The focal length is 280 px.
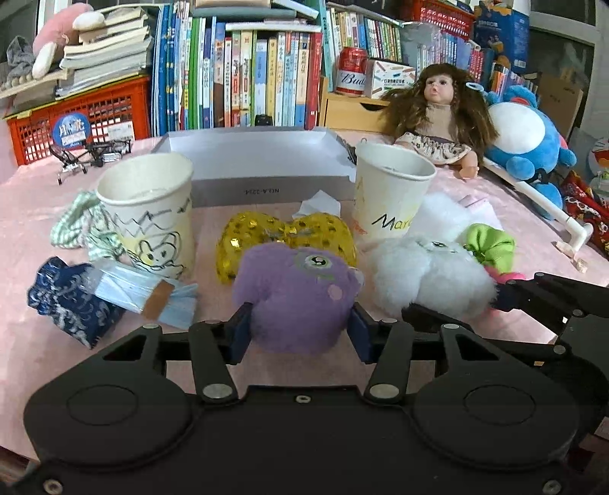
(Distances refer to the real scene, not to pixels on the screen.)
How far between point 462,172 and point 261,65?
477 mm

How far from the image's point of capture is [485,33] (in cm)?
55.8

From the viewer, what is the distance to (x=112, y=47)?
351mm

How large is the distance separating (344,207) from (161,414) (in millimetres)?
305

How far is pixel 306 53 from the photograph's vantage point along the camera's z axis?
52.9 cm

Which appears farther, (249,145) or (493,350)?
(249,145)

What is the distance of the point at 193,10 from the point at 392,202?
548 millimetres

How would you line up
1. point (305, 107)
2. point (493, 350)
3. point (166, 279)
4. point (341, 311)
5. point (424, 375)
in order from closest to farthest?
point (493, 350)
point (341, 311)
point (424, 375)
point (166, 279)
point (305, 107)

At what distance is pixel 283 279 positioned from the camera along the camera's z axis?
0.142 m

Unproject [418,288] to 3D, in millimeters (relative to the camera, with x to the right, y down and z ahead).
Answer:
(75, 31, 172)

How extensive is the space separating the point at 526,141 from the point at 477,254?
35.7 centimetres

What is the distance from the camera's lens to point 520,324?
0.671ft

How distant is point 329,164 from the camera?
43.1 centimetres

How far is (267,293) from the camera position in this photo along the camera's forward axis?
14.1cm

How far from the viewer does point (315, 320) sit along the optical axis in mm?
133

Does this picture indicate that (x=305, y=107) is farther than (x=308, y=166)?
Yes

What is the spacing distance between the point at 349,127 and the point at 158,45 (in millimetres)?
462

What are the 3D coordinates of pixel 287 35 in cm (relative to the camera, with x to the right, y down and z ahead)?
(-3.4, -43.6, 49.5)

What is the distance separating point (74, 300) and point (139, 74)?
45.5 cm

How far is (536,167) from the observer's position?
1.277 ft

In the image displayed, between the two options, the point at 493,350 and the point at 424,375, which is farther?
the point at 424,375

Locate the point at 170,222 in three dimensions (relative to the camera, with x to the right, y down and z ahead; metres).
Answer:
(-0.090, -0.012, 0.179)

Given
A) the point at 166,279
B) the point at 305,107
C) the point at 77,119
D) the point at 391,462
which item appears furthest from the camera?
the point at 305,107
